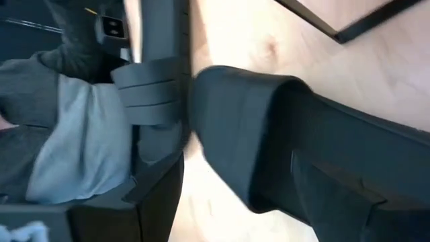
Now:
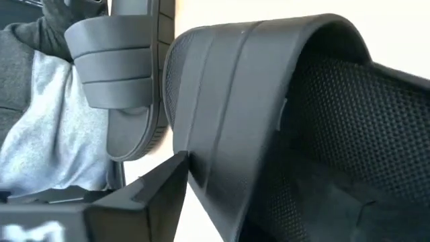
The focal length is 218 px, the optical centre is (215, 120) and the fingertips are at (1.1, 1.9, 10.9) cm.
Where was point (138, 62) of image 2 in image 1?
[168, 91]
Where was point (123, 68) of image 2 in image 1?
[158, 95]
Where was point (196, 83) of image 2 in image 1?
[218, 108]
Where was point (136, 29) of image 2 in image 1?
[168, 68]
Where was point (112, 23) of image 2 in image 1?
[152, 66]
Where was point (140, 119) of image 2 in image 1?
[171, 131]
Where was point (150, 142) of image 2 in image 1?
[179, 148]
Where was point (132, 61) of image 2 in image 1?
[164, 90]
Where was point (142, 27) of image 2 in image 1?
[173, 66]
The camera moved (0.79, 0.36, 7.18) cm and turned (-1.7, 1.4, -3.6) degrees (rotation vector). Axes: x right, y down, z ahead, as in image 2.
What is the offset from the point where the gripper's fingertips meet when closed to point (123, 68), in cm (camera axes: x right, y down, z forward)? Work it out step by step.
Same point in image 1: (158, 95)
Lens distortion: small
Corrected for the turn = (158, 95) rotated by (1.7, -1.4, 3.6) degrees = (154, 84)
Shift in x = 154 - 123 = 31 px
Pixels from centre = 154 - 215 = -61 px
Depth = (focal length * move right - pixels from centre * move ahead) / shift = (218 * 0.79 - (-61) * 7.18) / 31 = (172.22 - (-437.98)) / 31 = 610.2 / 31 = 19.7 cm
Right of the camera = (x - centre x) * depth / focal length = (123 - 215) * 19.7 / 218 = -8.3 cm
Down from the camera = (y - centre y) * depth / focal length = (68 - 120) * 19.7 / 218 = -4.7 cm
Offset = (right, down, depth) - fingertips = (-8.3, -4.7, 19.7) - (1.1, 1.9, 10.9) = (-9.4, -6.6, 8.8) cm
Is that point where the fingertips would close? no
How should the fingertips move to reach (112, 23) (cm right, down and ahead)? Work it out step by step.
Same point in image 1: (152, 66)
Lens distortion: small
Corrected for the turn = (152, 66) rotated by (1.7, -1.4, 3.6) degrees = (149, 55)
Shift in x = 149 - 112 = 37 px
Pixels from centre = 149 - 215 = -66 px
Depth = (focal length * move right - pixels from centre * move ahead) / shift = (218 * 0.79 - (-66) * 7.18) / 37 = (172.22 - (-473.88)) / 37 = 646.1 / 37 = 17.5 cm
Right of the camera ≈ -8.4 cm
Down from the camera ≈ -7.9 cm
Offset = (right, down, depth) - fingertips = (-8.4, -7.9, 17.5) - (1.1, 1.9, 10.9) = (-9.5, -9.8, 6.6) cm
Is that point where the fingertips would close? no
